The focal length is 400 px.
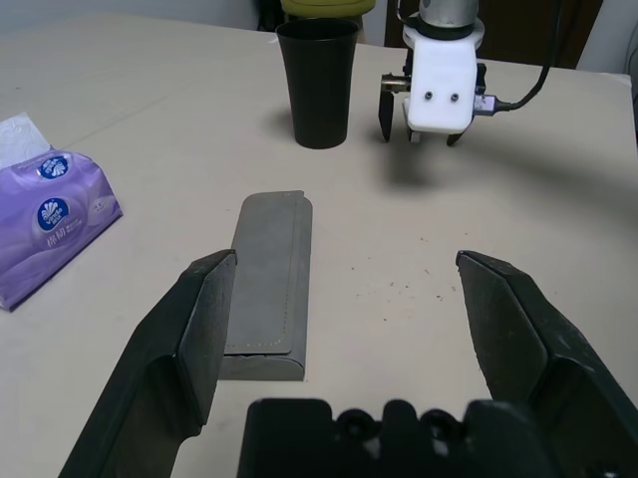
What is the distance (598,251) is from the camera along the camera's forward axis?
0.300m

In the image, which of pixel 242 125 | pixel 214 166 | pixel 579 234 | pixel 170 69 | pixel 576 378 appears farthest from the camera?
pixel 170 69

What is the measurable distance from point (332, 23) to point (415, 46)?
0.472 feet

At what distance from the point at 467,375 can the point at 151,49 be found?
0.784 m

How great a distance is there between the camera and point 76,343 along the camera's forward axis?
0.832ft

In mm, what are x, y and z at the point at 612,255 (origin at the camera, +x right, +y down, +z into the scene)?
(224, 13, 296)

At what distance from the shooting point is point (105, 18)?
939 mm

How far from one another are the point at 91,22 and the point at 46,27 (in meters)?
0.094

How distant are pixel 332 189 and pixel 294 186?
37 millimetres

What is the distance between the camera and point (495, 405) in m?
0.060

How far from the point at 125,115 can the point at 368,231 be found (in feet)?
1.260

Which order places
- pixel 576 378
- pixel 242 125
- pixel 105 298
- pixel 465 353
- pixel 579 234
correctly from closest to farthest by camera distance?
pixel 576 378 < pixel 465 353 < pixel 105 298 < pixel 579 234 < pixel 242 125

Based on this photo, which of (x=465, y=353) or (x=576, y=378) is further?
(x=465, y=353)

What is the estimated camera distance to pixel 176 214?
0.352 m

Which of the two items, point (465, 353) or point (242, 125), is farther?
point (242, 125)

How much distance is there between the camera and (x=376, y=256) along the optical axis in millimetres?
305

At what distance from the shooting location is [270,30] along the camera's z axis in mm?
2281

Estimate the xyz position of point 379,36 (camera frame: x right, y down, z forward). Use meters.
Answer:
(0.326, -1.097, 2.113)

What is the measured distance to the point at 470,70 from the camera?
0.935 feet

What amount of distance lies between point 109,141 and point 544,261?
47.1 cm

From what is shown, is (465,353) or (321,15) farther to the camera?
(321,15)

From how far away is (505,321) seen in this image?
0.304ft

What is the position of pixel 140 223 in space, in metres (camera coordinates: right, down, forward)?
(-0.158, -0.013, 0.344)
